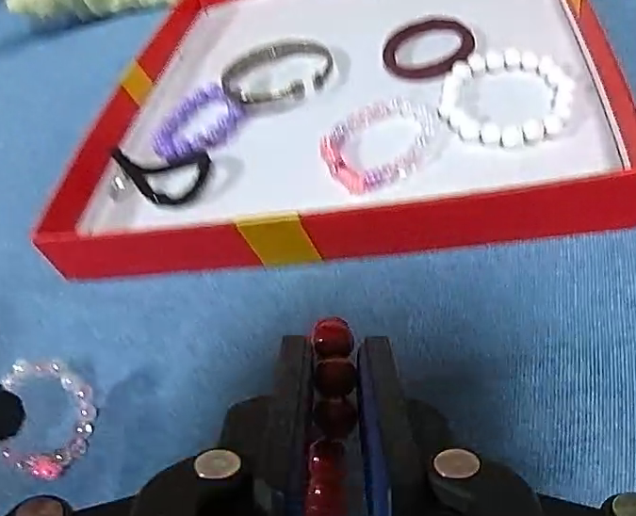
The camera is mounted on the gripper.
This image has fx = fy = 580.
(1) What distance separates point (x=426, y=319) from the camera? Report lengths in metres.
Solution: 0.199 metres
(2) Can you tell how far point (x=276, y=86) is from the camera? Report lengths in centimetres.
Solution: 31.8 centimetres
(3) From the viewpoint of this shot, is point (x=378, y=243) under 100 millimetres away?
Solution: no
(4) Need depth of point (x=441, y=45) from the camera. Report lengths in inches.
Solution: 11.5 inches
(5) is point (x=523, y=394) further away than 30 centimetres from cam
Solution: no
